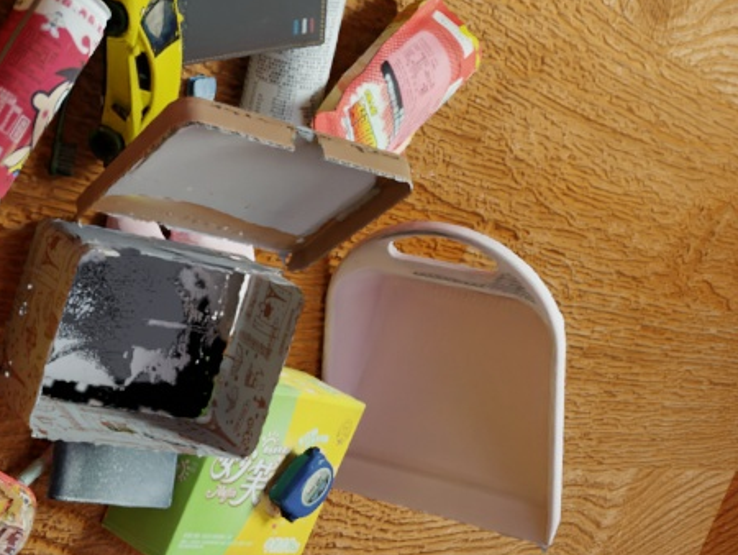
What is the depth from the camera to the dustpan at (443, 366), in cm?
127.2
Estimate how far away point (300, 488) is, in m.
1.187
